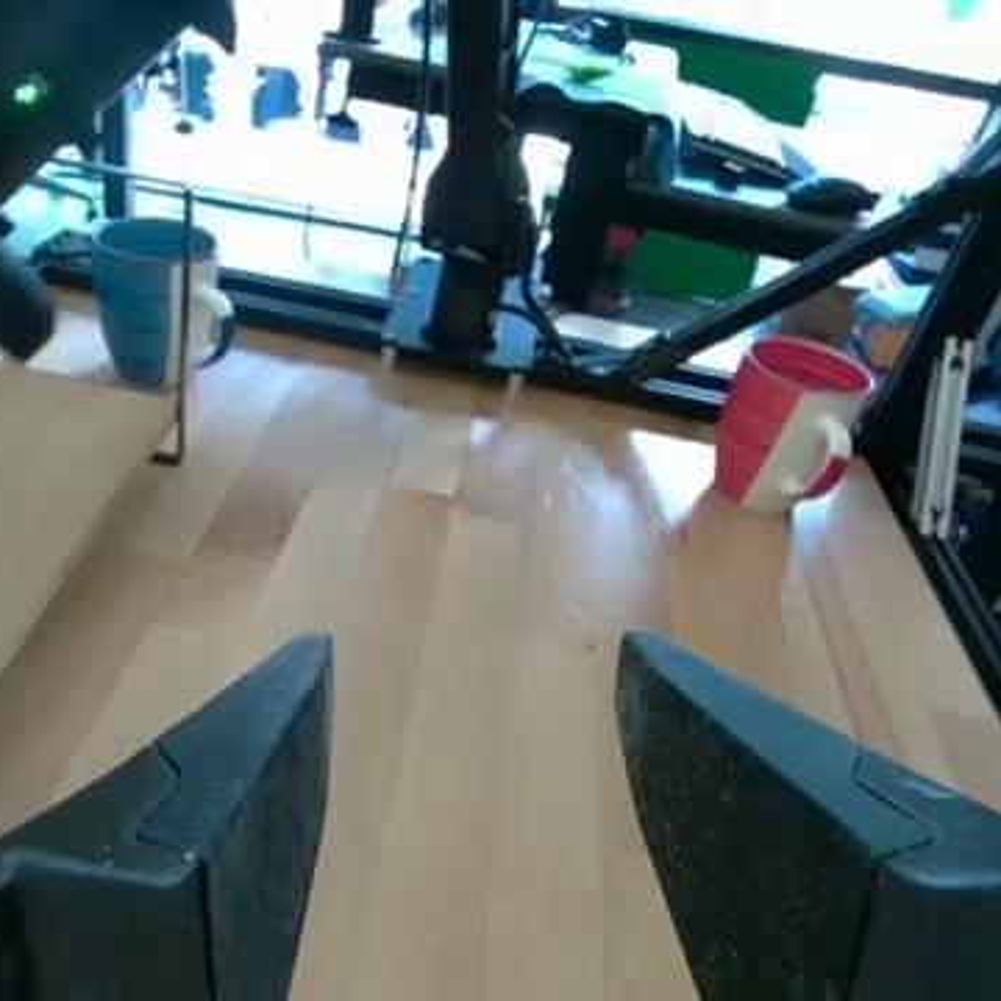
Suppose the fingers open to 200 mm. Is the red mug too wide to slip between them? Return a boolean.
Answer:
false
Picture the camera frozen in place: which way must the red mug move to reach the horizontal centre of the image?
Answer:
left
